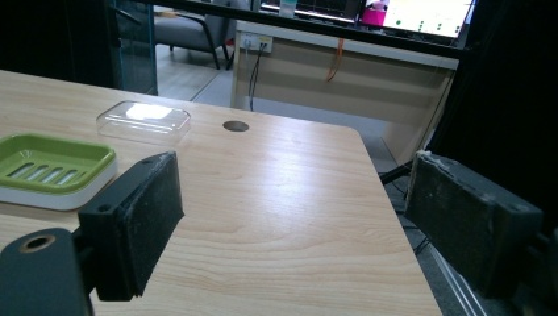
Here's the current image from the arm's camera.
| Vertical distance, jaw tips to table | 16.8cm |
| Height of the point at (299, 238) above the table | 0.0cm |
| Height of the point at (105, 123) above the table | 2.5cm |
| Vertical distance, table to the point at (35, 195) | 2.5cm |
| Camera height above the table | 22.7cm |
